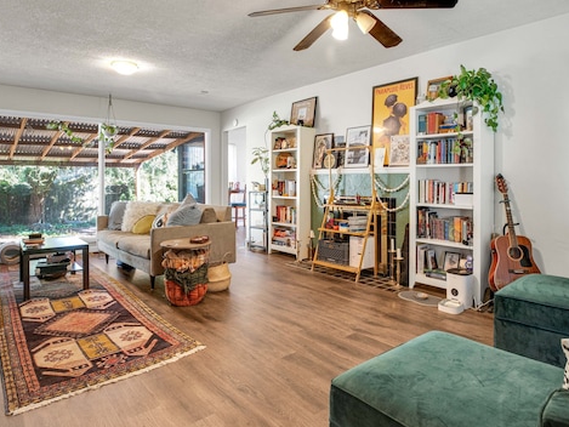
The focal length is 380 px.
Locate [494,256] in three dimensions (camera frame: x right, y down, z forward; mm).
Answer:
(1871, 382, 3339)

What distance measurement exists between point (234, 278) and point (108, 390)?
243 cm

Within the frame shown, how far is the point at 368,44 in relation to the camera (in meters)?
3.88

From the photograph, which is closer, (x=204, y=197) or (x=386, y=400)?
(x=386, y=400)

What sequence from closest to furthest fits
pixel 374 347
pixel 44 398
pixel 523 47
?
pixel 44 398
pixel 374 347
pixel 523 47

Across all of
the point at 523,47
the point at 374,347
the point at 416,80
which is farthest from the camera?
the point at 416,80

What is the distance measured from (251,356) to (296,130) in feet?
12.2

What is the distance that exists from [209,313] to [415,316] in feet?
5.78

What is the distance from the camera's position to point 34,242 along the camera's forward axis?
4.03 metres

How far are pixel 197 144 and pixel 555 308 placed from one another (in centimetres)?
668

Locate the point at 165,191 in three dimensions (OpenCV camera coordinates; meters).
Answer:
(-2.25, -0.43, 7.23)

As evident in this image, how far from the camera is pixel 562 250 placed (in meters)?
3.25

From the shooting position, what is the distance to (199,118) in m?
7.36

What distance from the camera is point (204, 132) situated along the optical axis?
24.7 feet

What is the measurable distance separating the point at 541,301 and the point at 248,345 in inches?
72.2

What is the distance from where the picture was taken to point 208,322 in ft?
10.1

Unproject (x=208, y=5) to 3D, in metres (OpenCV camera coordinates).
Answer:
(-0.61, -1.68, 3.05)

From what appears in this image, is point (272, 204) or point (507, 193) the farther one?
point (272, 204)

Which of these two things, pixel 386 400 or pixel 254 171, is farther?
pixel 254 171

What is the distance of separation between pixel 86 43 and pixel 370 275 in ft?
13.1

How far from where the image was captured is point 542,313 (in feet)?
6.94

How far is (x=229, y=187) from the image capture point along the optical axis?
8.21 m

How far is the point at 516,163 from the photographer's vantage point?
11.5 feet
